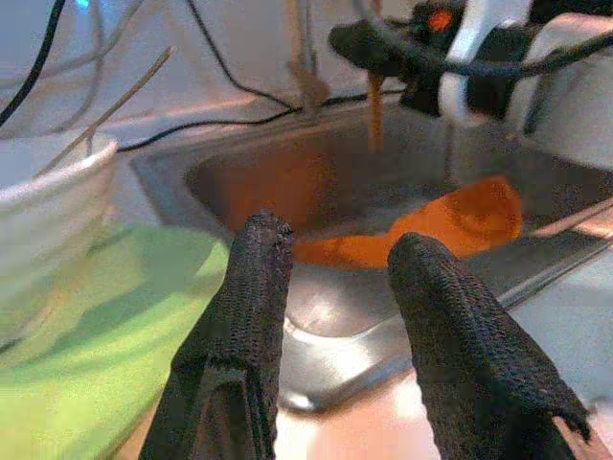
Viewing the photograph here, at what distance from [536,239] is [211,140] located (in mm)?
391

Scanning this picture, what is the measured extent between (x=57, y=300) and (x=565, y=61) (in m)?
0.238

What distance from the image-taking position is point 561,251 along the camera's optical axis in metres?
0.198

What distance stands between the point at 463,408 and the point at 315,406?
7.7 cm

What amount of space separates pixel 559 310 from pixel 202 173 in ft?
1.225

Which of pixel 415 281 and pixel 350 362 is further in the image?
pixel 350 362

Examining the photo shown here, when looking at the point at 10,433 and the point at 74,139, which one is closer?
the point at 10,433

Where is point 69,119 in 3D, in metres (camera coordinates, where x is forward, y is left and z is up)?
(0.460, 0.289, 0.137)

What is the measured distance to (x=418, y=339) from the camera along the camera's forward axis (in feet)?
0.274

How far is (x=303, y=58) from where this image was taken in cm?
55.0

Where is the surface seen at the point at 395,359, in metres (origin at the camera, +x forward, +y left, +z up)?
(0.145, -0.031, -0.047)

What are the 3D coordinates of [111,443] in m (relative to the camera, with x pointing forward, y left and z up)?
(0.120, 0.062, -0.065)

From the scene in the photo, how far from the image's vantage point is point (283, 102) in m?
0.585

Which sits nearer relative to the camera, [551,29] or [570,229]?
[551,29]

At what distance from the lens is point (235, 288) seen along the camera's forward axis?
7.2cm

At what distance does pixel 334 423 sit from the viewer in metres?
0.126

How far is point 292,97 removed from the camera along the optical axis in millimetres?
588

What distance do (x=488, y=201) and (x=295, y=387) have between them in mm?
375

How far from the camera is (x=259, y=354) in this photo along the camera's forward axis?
6.2cm

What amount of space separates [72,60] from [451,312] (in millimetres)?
516

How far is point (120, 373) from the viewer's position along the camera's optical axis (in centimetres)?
14.4

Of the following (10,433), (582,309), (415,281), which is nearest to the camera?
(415,281)

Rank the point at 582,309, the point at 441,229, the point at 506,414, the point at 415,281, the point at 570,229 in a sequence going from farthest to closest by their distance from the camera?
the point at 441,229, the point at 570,229, the point at 582,309, the point at 415,281, the point at 506,414
